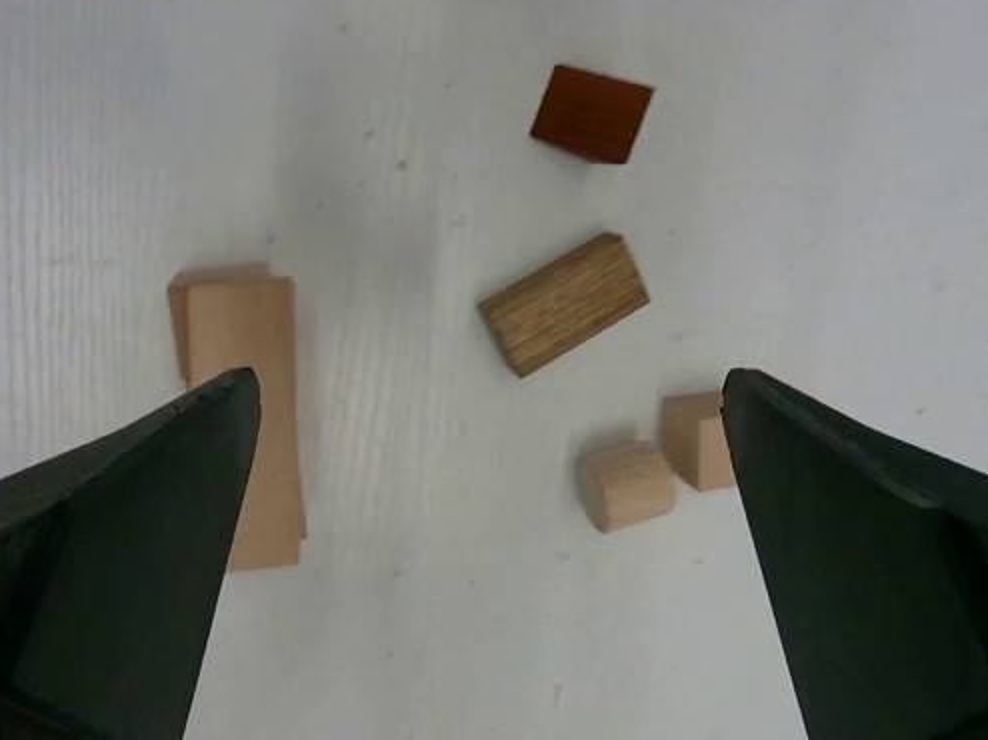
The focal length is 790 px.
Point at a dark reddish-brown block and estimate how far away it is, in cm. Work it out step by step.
Position in the image: (591, 119)
Endpoints: (544, 95), (636, 130)
Size in the image = √((636 - 544)² + (130 - 95)²) = 98 px
True size ≈ 3.7 cm
Depth = focal length × true size / size in the image = 790 × 3.7 / 98 = 29.8 cm
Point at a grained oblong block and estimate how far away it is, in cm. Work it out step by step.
Position in the image: (591, 289)
Endpoints: (499, 342), (634, 264)
Size in the image = √((634 - 499)² + (342 - 264)²) = 156 px
True size ≈ 5.9 cm
Depth = focal length × true size / size in the image = 790 × 5.9 / 156 = 29.9 cm
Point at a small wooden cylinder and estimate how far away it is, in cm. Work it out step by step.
Position in the image: (625, 481)
Endpoints: (583, 499), (669, 470)
Size in the image = √((669 - 583)² + (499 - 470)²) = 91 px
True size ≈ 3.5 cm
Depth = focal length × true size / size in the image = 790 × 3.5 / 91 = 30.4 cm
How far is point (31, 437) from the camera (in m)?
0.256
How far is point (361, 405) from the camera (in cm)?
28.8
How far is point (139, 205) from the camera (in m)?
0.257
